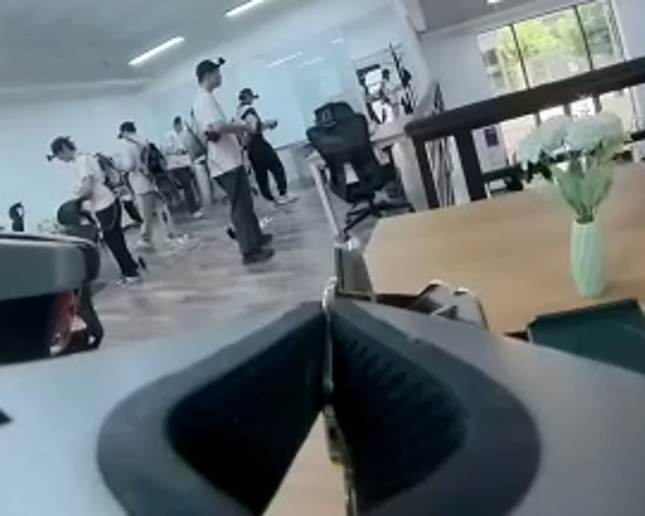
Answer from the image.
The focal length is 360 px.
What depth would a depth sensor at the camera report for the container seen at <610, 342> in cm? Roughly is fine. 35 cm
